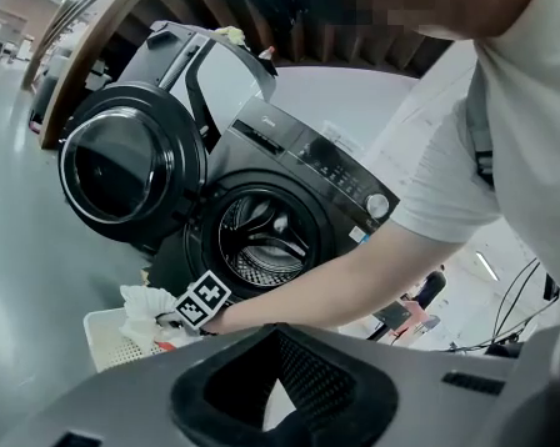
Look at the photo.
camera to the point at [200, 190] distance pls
53.4 cm
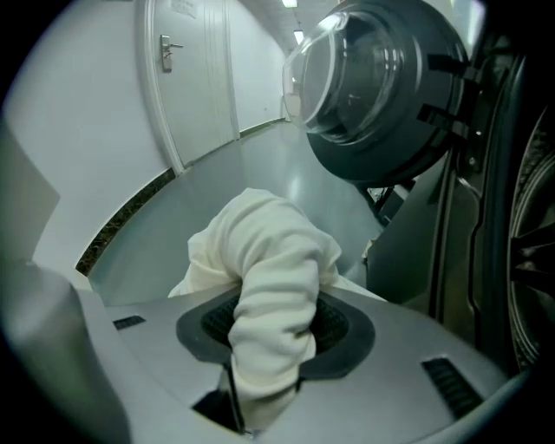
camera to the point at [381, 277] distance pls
26.7 cm
